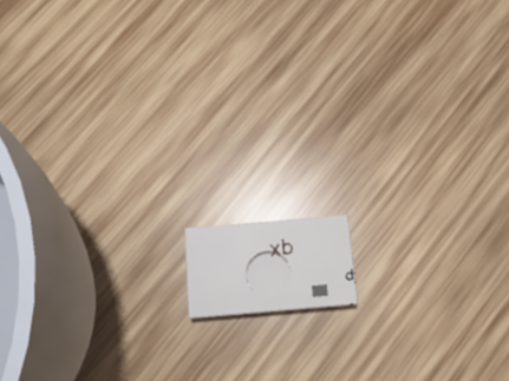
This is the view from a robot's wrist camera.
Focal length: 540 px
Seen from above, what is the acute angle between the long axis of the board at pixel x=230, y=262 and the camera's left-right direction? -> Roughly 4 degrees.
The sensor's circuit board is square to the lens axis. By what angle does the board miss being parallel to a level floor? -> Roughly 14 degrees.
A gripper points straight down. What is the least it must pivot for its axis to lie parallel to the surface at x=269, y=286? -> Roughly 90 degrees.
